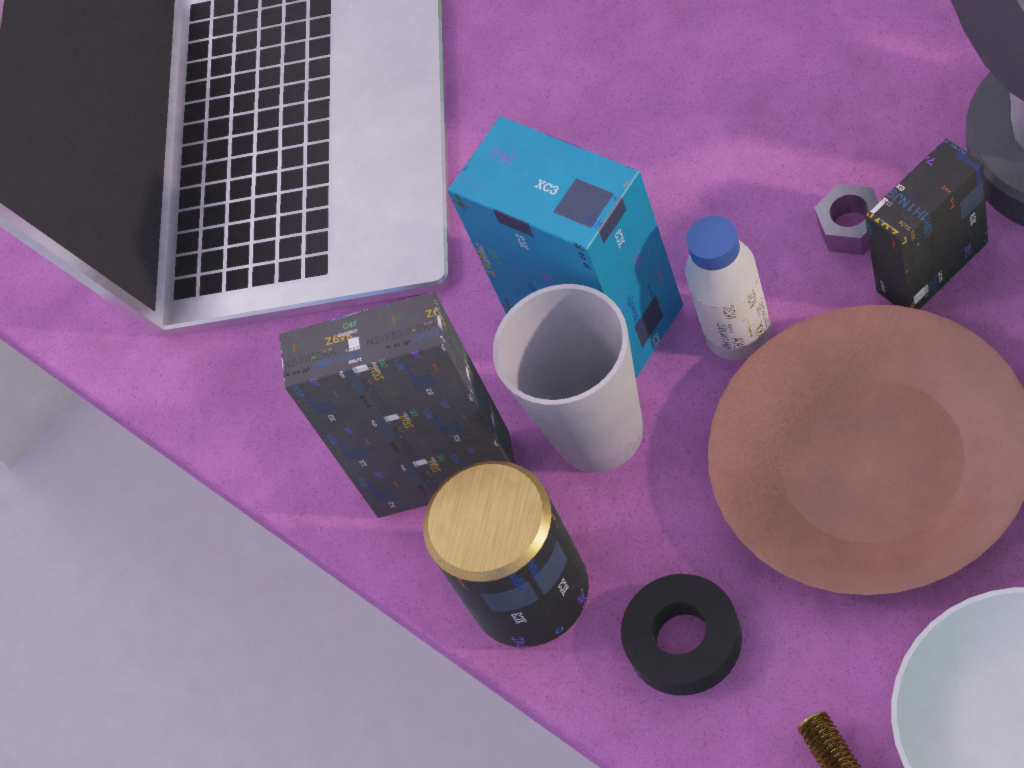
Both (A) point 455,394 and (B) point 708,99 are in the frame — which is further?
(B) point 708,99

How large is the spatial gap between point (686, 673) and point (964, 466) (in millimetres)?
207

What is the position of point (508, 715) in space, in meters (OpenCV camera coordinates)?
(-0.004, 0.361, 2.111)

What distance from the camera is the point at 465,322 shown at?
1.281 m

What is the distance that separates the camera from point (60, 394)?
7.981 feet

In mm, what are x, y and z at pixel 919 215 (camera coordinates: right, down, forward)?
(238, -98, 1133)

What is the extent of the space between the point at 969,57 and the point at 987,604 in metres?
0.399

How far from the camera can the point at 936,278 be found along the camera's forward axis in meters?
1.193

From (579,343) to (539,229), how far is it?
0.097 m

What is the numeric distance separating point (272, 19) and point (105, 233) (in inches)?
9.41

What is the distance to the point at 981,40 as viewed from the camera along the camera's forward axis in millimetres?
1117

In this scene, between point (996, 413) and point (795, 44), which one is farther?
point (795, 44)

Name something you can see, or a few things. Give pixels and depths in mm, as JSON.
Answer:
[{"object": "nut", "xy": [840, 206], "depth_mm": 1242}, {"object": "can", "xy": [506, 553], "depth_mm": 1068}]

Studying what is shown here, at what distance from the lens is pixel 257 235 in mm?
1342

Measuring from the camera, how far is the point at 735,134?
1.301 m

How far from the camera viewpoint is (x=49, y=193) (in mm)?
1252

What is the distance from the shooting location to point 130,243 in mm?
1318

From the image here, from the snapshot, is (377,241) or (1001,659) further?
(377,241)
